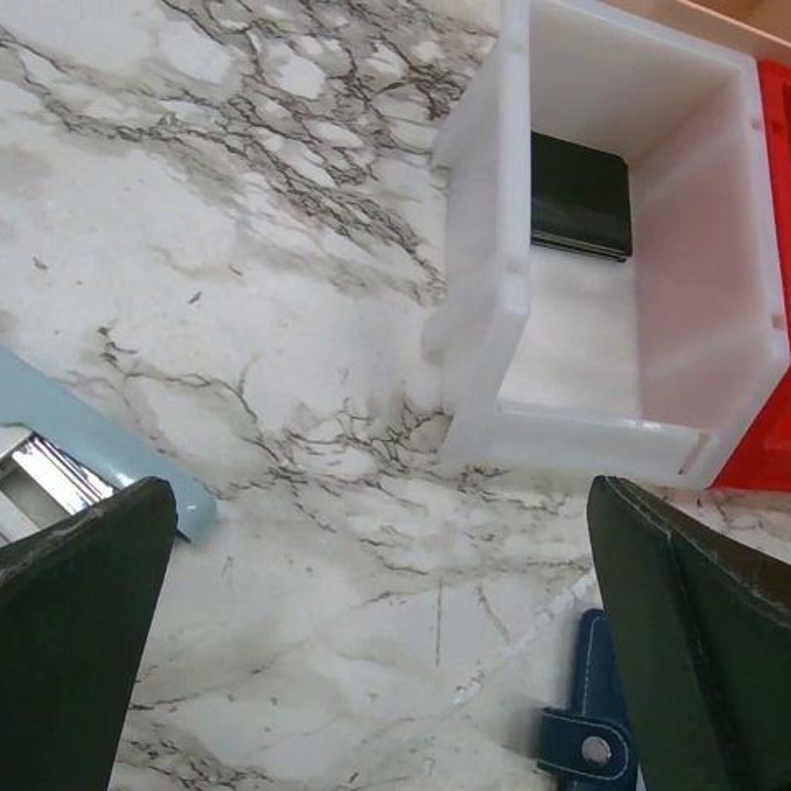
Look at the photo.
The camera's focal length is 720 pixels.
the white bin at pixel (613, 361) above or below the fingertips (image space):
above
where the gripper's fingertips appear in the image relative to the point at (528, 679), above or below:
above
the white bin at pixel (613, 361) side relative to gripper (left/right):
right
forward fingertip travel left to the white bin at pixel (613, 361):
14.7 centimeters
